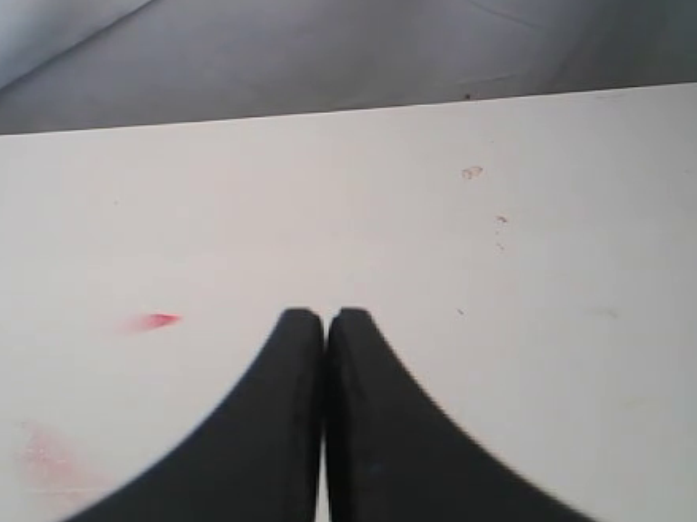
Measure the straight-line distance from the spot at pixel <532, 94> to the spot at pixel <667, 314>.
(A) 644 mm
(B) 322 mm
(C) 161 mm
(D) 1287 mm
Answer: (A)
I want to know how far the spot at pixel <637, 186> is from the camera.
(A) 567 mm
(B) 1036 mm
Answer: (A)
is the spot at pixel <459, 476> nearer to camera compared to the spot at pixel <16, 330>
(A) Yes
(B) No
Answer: (A)
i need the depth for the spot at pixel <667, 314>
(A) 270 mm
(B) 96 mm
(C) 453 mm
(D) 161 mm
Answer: (C)
